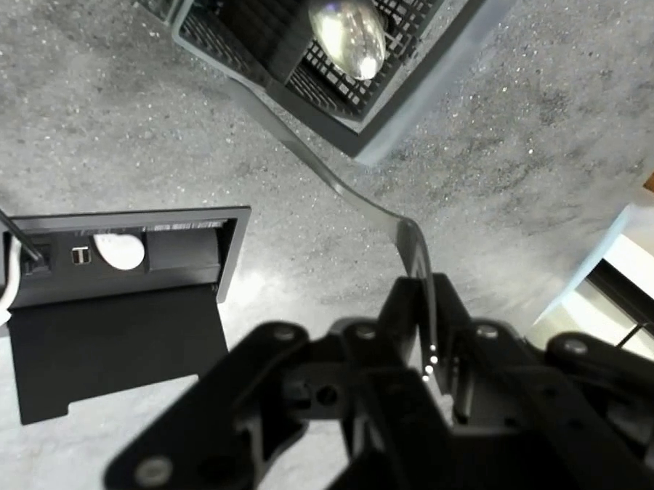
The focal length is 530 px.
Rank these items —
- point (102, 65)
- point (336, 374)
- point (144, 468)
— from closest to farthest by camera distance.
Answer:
point (144, 468)
point (336, 374)
point (102, 65)

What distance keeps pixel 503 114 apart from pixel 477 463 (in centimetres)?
61.6

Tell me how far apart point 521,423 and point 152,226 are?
17.17 inches

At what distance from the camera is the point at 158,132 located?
42.7 centimetres

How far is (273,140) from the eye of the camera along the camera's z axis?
19.37 inches

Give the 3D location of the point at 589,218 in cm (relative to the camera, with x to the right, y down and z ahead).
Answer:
(47.4, -4.7, 97.7)

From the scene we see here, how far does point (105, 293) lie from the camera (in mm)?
505

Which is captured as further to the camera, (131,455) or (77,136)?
(77,136)

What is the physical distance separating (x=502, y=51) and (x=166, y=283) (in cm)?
42.6

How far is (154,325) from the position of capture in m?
0.525

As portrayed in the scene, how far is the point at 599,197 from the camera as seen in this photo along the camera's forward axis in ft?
3.068

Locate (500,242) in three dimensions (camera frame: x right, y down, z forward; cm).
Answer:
(27.7, -0.3, 86.1)

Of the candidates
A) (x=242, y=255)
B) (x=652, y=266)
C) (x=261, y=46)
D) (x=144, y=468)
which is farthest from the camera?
(x=652, y=266)

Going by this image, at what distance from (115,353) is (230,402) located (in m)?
0.444

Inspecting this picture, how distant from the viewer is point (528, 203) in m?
0.823

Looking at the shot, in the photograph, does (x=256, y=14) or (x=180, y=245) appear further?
(x=180, y=245)

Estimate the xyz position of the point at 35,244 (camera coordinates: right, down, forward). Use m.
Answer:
(-0.239, -0.001, 0.433)

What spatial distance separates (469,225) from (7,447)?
649 millimetres

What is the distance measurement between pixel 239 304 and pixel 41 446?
286mm

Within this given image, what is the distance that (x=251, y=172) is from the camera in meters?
0.504

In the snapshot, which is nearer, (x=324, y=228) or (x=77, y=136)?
(x=77, y=136)

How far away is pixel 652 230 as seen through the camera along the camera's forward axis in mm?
2860

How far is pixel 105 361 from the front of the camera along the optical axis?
1.608 ft
